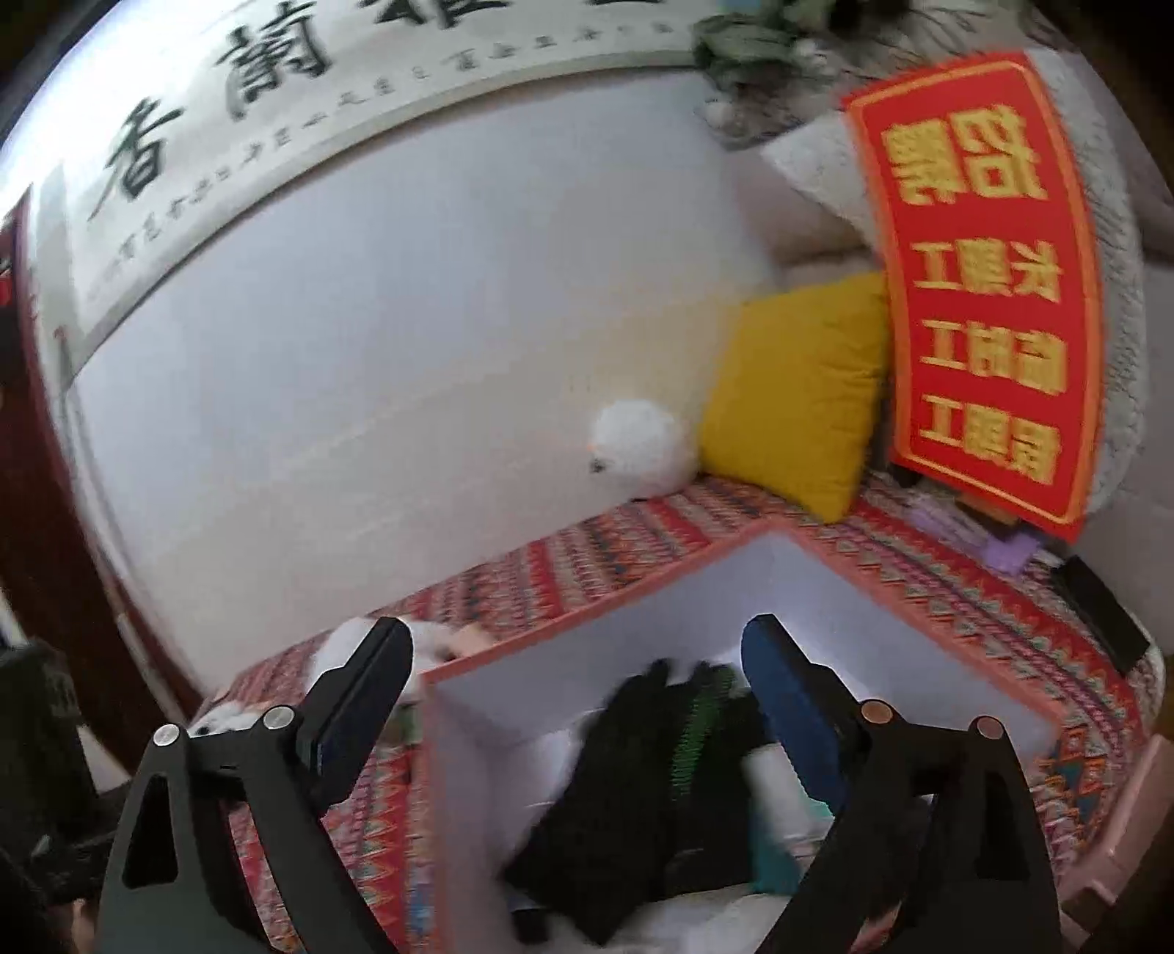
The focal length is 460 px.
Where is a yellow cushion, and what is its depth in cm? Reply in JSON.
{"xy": [789, 422], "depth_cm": 61.0}
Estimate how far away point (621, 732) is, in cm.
30.3
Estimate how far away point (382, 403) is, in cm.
74.2
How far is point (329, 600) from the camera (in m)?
0.811
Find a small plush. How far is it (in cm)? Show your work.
Location: (642, 448)
Edge pixels: (590, 449), (695, 449)
Size in pixels = 695 - 590 = 105 px
True size: about 18.1 cm
Distance = focal length * true size / size in pixels = 460 * 18.1 / 105 = 79.3 cm
